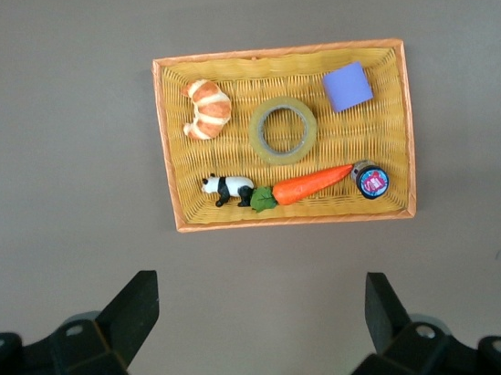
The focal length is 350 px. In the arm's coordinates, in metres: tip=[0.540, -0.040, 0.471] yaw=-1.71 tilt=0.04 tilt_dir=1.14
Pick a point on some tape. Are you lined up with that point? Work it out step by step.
Tape: at (272, 156)
Going straight down, the gripper lands at: (289, 174)
Offset right in the picture ≈ -0.026 m
Offset up in the picture ≈ 0.036 m
Picture right, in the arm's axes = (cos(yaw), sin(yaw)) = (cos(-1.71), sin(-1.71)) = (-0.139, -0.990)
Picture up, in the arm's axes = (-sin(yaw), cos(yaw)) = (0.990, -0.139)
Move = offset right * picture right + offset up * picture up = -0.026 * (-0.139, -0.990) + 0.036 * (0.990, -0.139) = (0.039, 0.021) m
New position = tip + move = (0.540, -0.040) + (0.039, 0.021) = (0.579, -0.019) m
Distance to move = sqrt(0.039^2 + 0.021^2) = 0.044 m
Lined up (within 0.02 m)? 0.044 >= 0.02, so no
